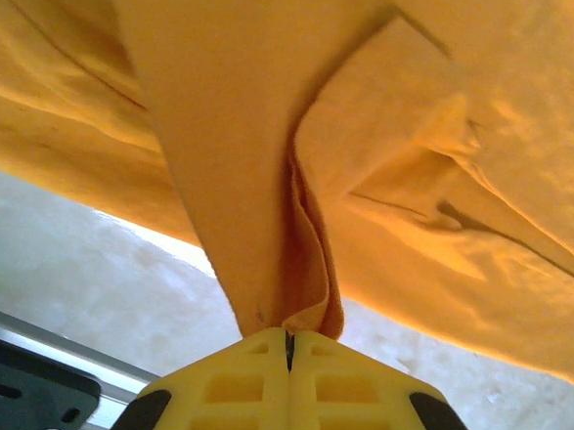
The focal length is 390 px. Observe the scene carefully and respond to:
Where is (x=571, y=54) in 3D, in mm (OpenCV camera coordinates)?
(155, -88, 206)

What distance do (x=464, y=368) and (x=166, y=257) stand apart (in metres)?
0.245

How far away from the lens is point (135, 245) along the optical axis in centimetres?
18.3

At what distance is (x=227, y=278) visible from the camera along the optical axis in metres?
0.142

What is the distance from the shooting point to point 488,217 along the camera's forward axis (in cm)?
23.4

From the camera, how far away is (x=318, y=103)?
0.161m

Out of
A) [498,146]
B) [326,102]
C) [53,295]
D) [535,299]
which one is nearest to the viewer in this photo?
[326,102]

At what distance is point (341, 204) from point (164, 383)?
0.142 meters

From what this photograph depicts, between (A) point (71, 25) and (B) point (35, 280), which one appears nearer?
(A) point (71, 25)

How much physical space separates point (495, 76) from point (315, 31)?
104 mm

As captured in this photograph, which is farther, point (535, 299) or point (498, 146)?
point (535, 299)

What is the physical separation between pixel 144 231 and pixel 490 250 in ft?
0.681

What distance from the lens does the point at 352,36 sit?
16.0cm

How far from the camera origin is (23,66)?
12.9 centimetres

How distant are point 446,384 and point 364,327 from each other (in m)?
0.107

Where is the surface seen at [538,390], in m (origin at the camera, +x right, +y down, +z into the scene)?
(0.224, 0.157, 0.341)

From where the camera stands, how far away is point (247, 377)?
7.2 centimetres

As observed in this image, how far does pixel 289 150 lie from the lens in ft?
0.531

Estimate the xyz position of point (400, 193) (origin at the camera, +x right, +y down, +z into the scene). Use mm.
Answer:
(60, -11, 204)

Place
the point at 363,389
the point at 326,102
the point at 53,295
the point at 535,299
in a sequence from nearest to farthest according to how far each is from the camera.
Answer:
the point at 363,389 < the point at 326,102 < the point at 53,295 < the point at 535,299

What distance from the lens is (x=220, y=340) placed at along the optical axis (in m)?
0.220

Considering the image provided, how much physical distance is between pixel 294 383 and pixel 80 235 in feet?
0.474

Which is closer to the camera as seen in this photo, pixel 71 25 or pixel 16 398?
pixel 71 25
